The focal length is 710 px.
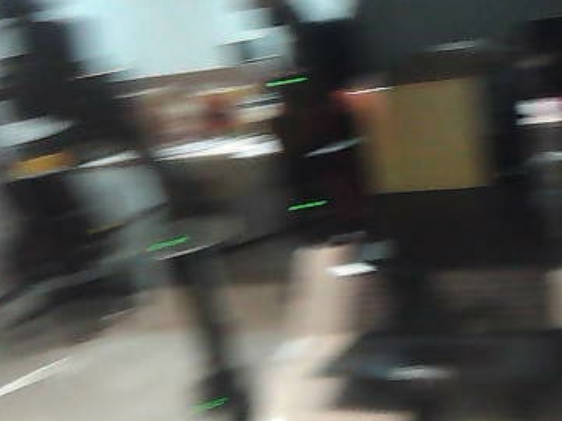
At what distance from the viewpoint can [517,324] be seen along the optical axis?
1.346 m

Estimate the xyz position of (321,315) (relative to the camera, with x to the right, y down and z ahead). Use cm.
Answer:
(8.7, 22.6, 152.4)

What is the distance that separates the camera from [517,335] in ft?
4.187

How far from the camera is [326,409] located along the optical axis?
1257 mm

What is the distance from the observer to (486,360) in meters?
1.215

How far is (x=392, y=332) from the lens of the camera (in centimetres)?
139.9

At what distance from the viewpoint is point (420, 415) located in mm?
1163

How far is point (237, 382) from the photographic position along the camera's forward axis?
115.7cm

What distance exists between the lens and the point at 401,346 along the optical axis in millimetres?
1323

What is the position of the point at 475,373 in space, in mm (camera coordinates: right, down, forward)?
(331, 279, 1182)

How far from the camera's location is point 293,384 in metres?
1.365

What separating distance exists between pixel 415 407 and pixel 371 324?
0.304m

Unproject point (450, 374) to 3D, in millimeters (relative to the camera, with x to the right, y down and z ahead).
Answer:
(280, 273, 1150)
